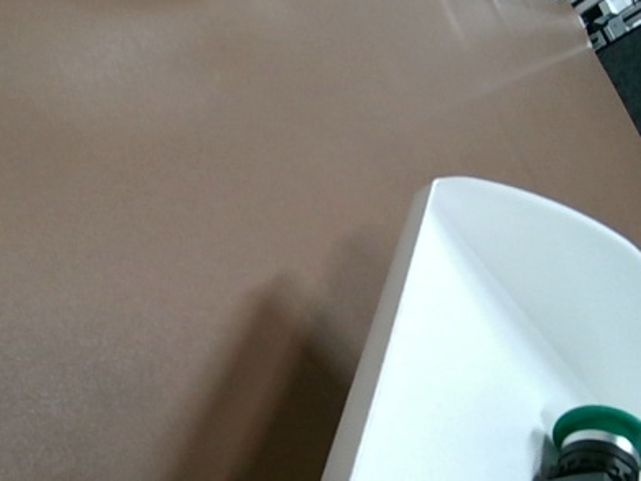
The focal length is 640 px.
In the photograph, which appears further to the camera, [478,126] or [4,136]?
[478,126]

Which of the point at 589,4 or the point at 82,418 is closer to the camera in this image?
the point at 82,418

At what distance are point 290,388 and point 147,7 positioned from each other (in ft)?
0.659

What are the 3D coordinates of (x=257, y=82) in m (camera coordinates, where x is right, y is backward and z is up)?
(-0.037, -0.368, 0.089)

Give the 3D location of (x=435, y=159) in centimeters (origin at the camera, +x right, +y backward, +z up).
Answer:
(8.9, -51.5, 6.2)

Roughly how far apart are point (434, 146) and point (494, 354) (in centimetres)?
27.1

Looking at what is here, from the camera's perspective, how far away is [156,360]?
0.232m

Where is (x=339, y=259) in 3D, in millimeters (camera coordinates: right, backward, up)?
(10, -354, -11)

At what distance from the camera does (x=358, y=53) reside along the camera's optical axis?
491 mm

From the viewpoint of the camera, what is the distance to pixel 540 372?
0.307m

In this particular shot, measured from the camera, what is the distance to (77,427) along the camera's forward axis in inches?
7.74

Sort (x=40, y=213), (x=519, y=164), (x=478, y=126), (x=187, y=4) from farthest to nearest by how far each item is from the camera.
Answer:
(x=519, y=164) → (x=478, y=126) → (x=187, y=4) → (x=40, y=213)

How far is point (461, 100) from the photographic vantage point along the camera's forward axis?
0.621 meters

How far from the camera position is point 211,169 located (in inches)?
12.00

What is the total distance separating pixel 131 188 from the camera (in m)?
0.260

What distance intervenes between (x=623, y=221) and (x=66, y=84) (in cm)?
85.1

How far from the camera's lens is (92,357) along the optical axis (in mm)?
212

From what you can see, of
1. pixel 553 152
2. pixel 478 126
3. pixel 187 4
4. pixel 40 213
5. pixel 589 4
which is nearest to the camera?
pixel 40 213

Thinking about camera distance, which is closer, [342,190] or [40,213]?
[40,213]

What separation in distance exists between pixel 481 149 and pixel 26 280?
0.477 meters

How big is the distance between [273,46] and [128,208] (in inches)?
7.33

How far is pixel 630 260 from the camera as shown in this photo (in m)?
0.295

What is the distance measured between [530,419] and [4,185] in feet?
0.768
